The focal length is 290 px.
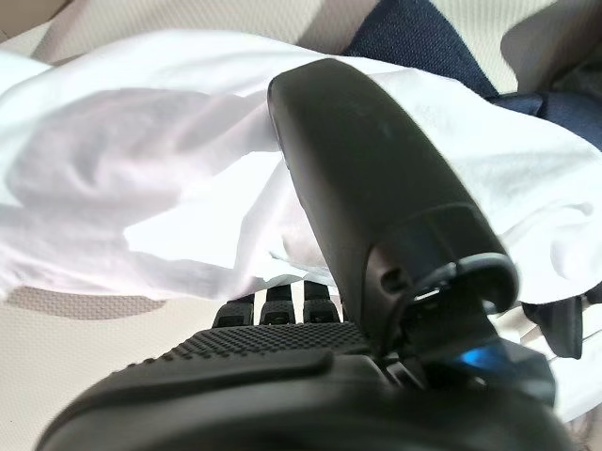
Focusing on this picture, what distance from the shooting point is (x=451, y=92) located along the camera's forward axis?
13.6 cm

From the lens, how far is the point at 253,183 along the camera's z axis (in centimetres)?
12.9

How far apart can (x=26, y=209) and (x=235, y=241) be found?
100 millimetres

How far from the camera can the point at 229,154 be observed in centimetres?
12.7

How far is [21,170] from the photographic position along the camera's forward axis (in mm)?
133

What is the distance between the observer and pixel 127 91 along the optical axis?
0.134m

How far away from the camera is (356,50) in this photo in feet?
0.496

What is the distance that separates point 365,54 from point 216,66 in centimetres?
7.7

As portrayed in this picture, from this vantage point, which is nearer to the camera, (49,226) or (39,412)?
(49,226)

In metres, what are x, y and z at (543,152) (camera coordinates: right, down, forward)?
(0.118, -0.032, 0.137)

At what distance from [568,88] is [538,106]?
0.084 ft

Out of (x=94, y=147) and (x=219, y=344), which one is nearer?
(x=219, y=344)

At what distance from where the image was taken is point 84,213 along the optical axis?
133 millimetres

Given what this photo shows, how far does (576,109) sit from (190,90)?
21.6 cm

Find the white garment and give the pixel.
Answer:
[141,178]

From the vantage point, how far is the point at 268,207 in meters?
0.128

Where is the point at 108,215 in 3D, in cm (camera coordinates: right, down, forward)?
(-8.6, -0.2, 13.4)
